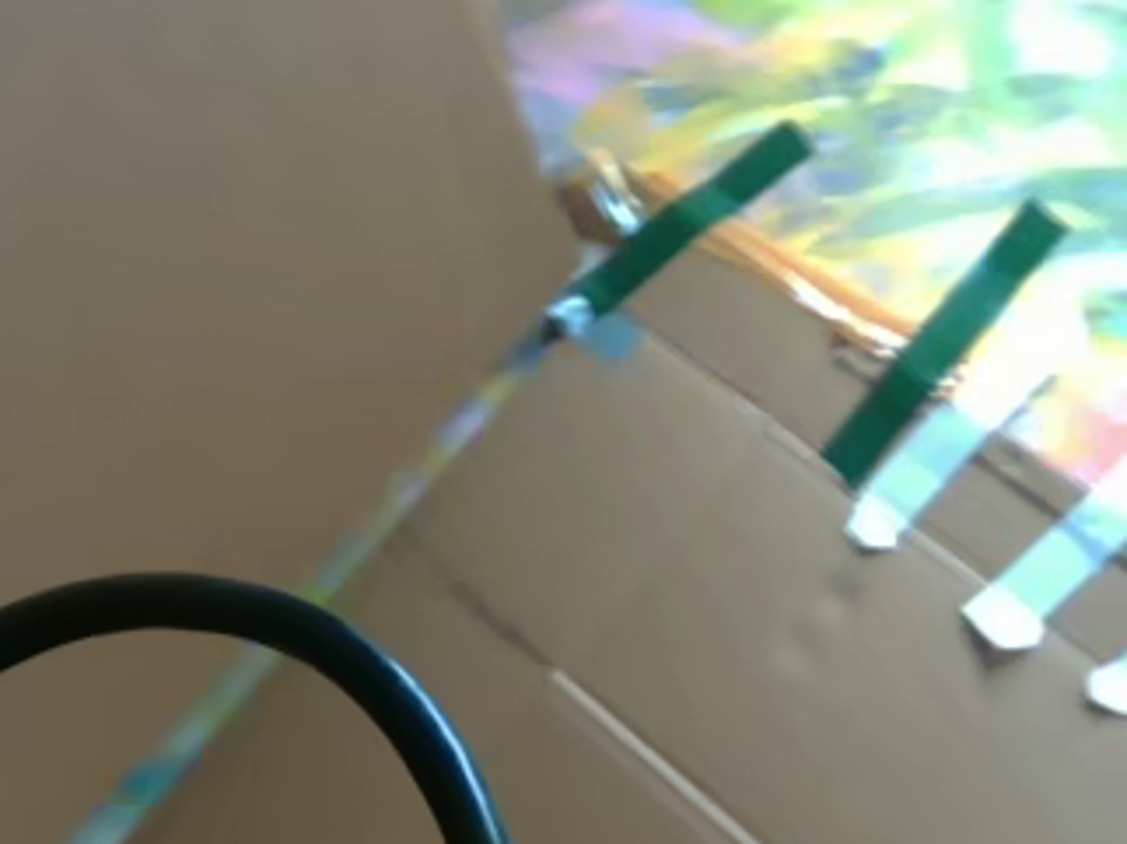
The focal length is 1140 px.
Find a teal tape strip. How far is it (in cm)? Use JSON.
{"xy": [978, 299], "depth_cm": 104.0}
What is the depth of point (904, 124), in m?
1.091
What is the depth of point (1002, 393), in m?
1.017
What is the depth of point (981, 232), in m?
1.053
